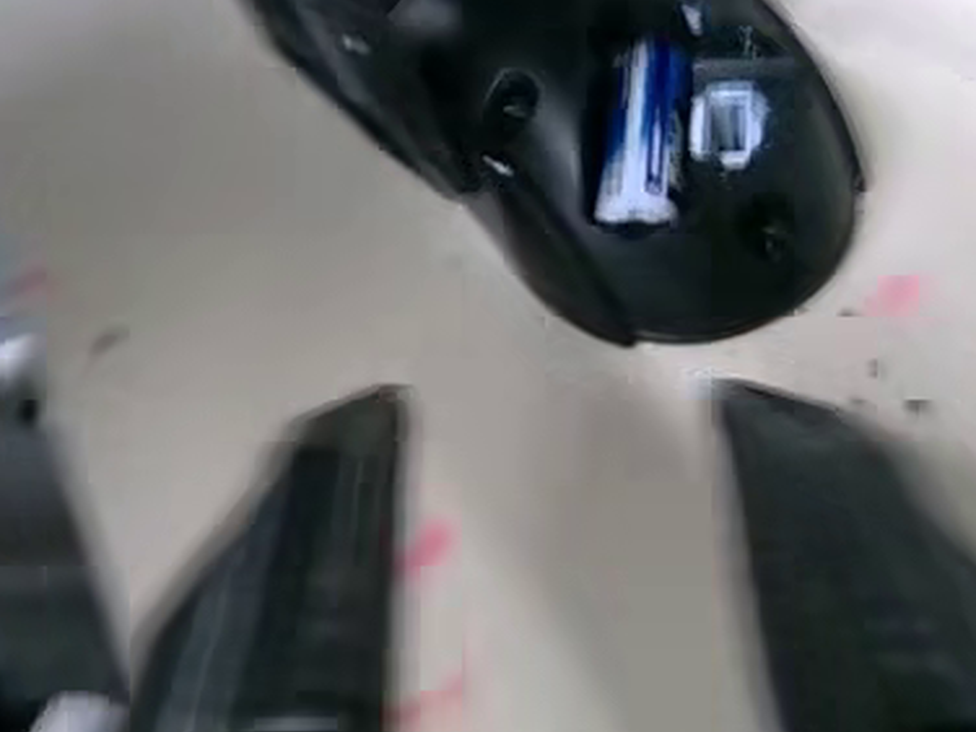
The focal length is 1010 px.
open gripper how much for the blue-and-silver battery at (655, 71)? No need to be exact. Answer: 1 centimetre
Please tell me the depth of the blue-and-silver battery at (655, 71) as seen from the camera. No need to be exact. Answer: 16 centimetres
